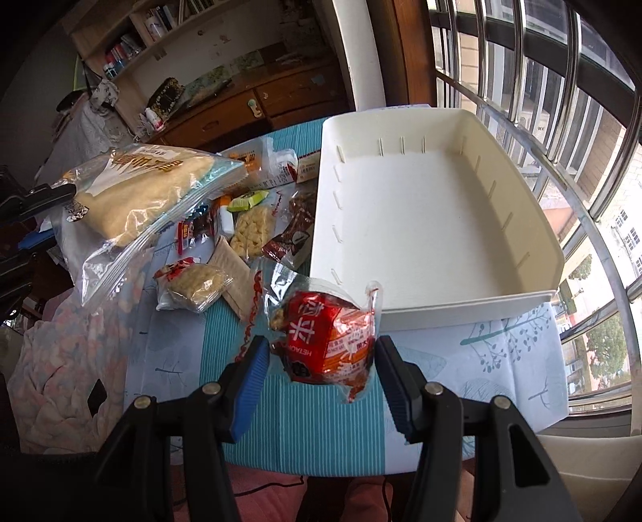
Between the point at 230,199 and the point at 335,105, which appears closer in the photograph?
the point at 230,199

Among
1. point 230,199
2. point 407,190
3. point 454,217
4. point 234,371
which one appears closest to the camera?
point 234,371

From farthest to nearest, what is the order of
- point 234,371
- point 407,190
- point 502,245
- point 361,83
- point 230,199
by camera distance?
1. point 361,83
2. point 230,199
3. point 407,190
4. point 502,245
5. point 234,371

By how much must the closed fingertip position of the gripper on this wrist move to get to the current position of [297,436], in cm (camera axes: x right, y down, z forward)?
(-2.7, 13.2, 9.0)

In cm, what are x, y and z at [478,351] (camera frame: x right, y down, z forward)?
(16.4, 7.7, 21.0)

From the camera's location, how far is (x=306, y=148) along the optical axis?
17.71 inches

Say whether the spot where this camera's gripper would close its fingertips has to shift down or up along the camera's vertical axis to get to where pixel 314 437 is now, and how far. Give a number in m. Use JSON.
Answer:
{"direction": "down", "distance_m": 0.129}

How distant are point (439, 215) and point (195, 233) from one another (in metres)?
0.39

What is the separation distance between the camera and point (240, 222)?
0.35 metres

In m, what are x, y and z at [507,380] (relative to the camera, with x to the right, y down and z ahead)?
(0.195, 0.108, 0.185)

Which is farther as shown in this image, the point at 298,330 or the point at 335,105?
the point at 335,105

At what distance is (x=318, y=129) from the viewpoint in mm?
479

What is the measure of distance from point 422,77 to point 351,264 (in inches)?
25.46

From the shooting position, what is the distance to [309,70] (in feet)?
2.20

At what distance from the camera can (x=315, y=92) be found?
0.76m

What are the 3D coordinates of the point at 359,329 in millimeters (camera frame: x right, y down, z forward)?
(15, 21, 98)

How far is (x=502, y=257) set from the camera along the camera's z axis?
24.5cm

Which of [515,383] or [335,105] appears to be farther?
[335,105]

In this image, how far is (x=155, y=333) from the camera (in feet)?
1.09

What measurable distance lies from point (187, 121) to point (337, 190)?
928mm

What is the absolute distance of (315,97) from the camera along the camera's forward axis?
780 mm

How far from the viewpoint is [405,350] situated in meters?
0.23

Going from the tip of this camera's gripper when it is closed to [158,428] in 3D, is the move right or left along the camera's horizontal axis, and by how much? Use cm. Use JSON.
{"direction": "left", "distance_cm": 5.4}

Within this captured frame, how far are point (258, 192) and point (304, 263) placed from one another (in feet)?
0.55

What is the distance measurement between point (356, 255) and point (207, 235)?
264 millimetres

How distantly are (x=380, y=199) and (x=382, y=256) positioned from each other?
9.6 cm

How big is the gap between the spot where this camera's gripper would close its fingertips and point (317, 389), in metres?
0.14
